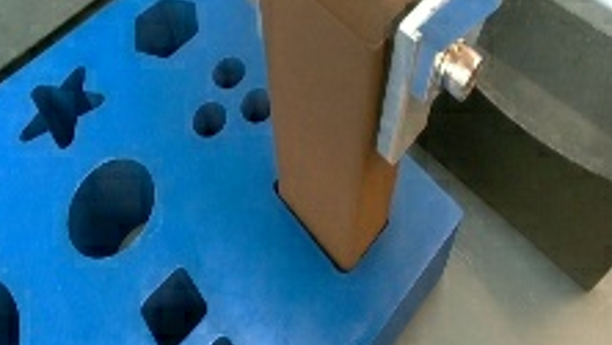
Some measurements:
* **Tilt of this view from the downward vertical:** 33 deg
